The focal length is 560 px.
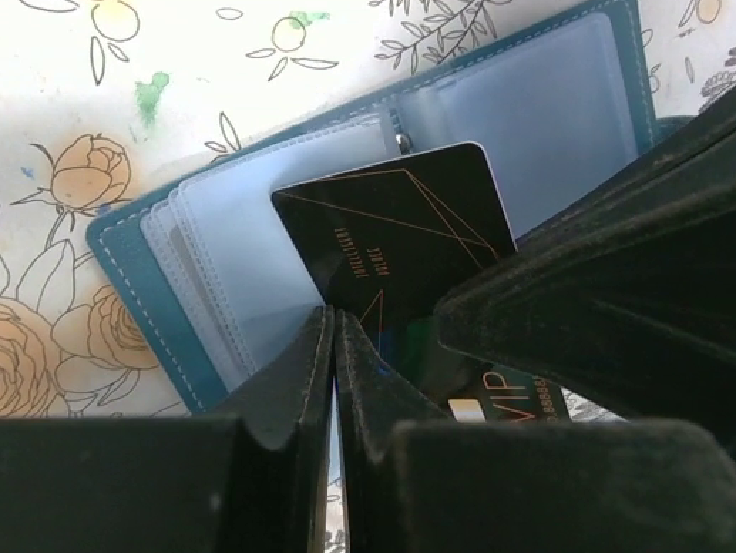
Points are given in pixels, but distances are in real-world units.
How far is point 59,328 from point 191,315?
3.3 centimetres

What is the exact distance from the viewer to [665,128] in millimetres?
170

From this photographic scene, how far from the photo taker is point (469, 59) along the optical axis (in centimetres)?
14.8

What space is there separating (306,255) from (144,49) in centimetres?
6.2

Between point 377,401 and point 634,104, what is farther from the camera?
point 634,104

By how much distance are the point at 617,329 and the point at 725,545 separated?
8.2 cm

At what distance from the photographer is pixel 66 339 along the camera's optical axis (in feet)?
0.449

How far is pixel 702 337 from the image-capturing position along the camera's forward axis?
99mm

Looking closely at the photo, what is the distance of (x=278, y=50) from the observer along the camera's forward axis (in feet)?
0.435

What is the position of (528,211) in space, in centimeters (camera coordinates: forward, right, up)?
(16.0, 4.5, 1.8)

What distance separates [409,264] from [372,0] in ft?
0.218

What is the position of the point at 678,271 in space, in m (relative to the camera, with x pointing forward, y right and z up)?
(0.096, 0.052, 0.001)

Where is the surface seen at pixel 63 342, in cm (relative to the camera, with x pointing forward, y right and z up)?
(13.7, -7.7, -1.7)

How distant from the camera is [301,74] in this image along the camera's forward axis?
13.6 centimetres

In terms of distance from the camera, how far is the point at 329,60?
13.8 cm

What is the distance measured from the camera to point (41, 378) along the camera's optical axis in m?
0.138

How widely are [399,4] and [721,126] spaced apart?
3.21 inches

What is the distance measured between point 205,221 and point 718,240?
0.340ft

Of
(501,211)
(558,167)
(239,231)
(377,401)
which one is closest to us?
(377,401)

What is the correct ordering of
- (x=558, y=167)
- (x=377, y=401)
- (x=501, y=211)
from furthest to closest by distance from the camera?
(x=558, y=167), (x=501, y=211), (x=377, y=401)

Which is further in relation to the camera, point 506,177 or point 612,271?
point 506,177

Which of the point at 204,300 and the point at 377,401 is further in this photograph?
the point at 204,300

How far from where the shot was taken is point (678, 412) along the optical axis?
109mm
